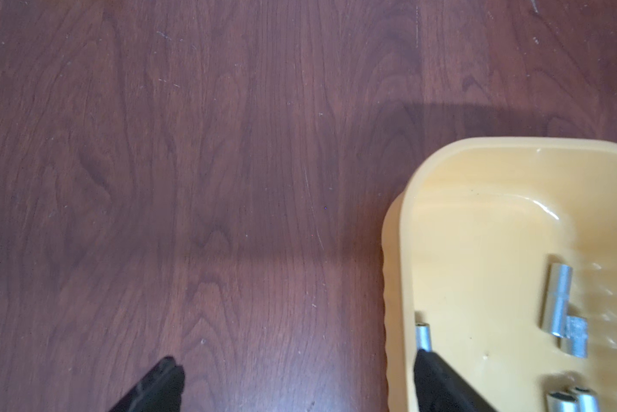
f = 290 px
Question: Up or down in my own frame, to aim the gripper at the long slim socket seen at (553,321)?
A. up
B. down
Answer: B. down

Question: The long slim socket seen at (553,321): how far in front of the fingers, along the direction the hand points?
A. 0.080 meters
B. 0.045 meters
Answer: A. 0.080 meters

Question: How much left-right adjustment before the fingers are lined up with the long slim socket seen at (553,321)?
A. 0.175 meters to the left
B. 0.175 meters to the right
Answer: B. 0.175 meters to the right

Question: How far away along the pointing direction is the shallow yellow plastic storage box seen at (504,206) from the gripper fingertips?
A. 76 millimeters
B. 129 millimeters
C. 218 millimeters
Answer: B. 129 millimeters

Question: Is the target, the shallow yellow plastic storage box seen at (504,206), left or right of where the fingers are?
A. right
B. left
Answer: A. right

